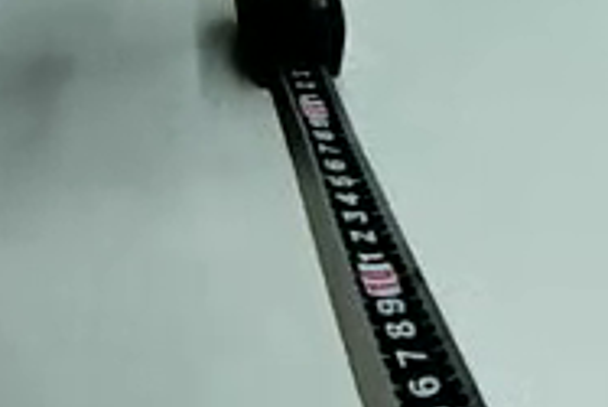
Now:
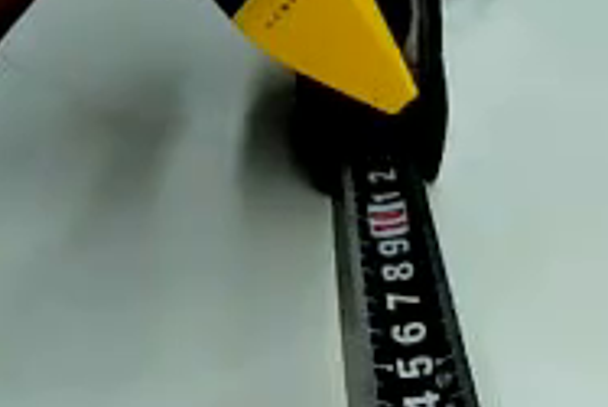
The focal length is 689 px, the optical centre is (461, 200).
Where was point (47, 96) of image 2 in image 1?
[27, 57]
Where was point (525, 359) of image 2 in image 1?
[409, 163]
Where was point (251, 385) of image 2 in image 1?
[233, 193]
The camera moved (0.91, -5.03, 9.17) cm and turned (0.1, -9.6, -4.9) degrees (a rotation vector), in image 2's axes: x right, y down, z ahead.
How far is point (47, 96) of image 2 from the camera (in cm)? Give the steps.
In image 1: (27, 57)
Lens distortion: too large to triangulate
Depth ≈ 26.9 cm
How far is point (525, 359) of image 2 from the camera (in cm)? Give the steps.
In image 1: (409, 163)
Lens distortion: small
With the camera's turn undone = (409, 163) rotated by (-0.1, 9.6, 4.9) degrees = (528, 165)
Shift in y = 165 − 359 = -194 px
Pixels from centre = 165 − 200 = -35 px
Depth = (focal length × move down − pixels from centre × move ahead) ÷ shift = (689 × (-5.03) − (-35) × 9.17) ÷ (-194) = (-3465.67 − (-320.95)) ÷ (-194) = -3144.72 ÷ (-194) = 16.2 cm
